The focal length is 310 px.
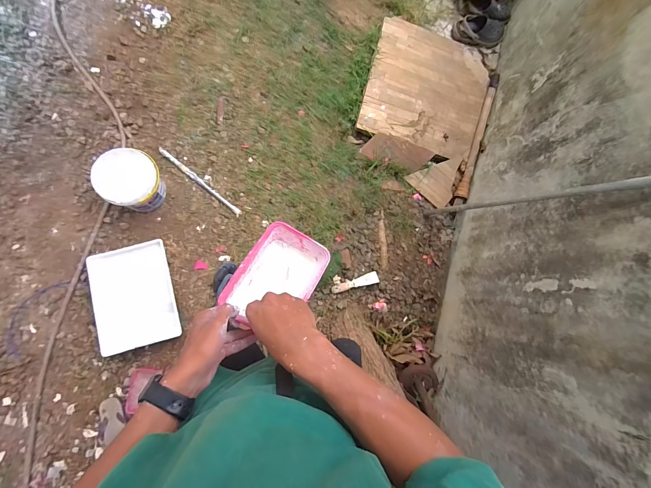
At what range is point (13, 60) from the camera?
4.071 ft

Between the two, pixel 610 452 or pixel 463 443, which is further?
pixel 463 443

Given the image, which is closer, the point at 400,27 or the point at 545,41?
the point at 545,41

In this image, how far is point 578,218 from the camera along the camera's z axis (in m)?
0.827

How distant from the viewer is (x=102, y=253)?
3.915ft

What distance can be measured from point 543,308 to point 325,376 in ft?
2.503

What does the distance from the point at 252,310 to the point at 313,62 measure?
52.37 inches

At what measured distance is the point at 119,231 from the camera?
4.129ft

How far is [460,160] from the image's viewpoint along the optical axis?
4.687 feet

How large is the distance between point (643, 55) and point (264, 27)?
51.67 inches

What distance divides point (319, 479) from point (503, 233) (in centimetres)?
106.3

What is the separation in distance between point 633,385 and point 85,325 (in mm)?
1591

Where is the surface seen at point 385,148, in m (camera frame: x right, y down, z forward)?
(0.267, -0.422, 1.380)

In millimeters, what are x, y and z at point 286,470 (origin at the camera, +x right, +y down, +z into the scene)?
(-35, 204, 280)

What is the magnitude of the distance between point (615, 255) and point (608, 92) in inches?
18.43

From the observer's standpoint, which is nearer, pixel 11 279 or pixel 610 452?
pixel 610 452

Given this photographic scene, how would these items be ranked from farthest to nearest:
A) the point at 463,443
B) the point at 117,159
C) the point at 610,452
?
1. the point at 117,159
2. the point at 463,443
3. the point at 610,452

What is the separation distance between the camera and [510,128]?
4.062 feet

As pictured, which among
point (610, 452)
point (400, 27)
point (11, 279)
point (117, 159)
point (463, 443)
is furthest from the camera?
point (400, 27)

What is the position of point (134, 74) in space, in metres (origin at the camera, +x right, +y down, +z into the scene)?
(-0.812, -0.719, 1.322)

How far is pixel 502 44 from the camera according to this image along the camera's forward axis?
152.4 cm

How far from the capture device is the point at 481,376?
999 millimetres

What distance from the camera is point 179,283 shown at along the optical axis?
123.9 cm
